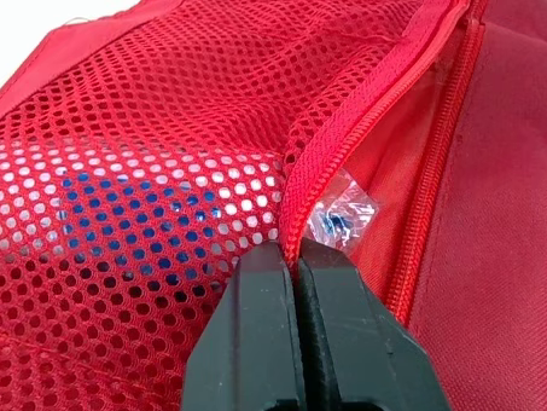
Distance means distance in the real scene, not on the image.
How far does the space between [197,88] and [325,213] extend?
5.3cm

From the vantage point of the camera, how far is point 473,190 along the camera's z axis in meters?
0.13

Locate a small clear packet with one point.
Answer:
(341, 212)

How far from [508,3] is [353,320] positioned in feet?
0.51

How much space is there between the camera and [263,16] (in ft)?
0.52

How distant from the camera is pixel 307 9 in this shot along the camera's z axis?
0.519ft

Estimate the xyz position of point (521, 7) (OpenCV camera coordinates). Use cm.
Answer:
(8.9, -7.1, 17.4)

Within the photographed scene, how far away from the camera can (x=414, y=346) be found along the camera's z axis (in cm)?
6.3

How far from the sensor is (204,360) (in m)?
0.06

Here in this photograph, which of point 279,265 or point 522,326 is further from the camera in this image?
point 522,326

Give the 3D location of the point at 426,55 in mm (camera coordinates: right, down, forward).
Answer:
(43, -42, 136)

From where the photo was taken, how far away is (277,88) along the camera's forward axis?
0.13 m

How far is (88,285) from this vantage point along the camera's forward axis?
0.09 m

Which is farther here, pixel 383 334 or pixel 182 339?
pixel 182 339

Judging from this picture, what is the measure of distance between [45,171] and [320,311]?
7.6 centimetres

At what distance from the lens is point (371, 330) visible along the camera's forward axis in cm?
6.4

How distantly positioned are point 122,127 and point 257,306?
7.2cm

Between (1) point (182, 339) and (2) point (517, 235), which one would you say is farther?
(2) point (517, 235)
